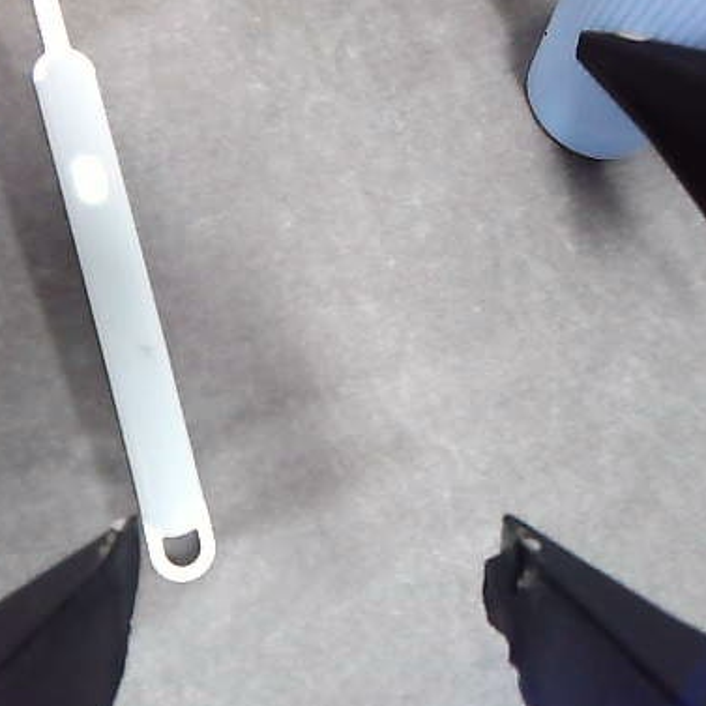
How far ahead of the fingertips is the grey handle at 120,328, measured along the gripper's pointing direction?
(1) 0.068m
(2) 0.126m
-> (2) 0.126m
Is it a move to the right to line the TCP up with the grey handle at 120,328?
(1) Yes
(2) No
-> (2) No
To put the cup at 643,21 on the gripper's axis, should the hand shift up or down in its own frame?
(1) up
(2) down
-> (1) up
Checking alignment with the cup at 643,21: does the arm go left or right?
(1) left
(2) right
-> (2) right
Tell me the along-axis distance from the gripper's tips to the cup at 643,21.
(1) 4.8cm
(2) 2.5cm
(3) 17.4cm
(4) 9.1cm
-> (3) 17.4cm
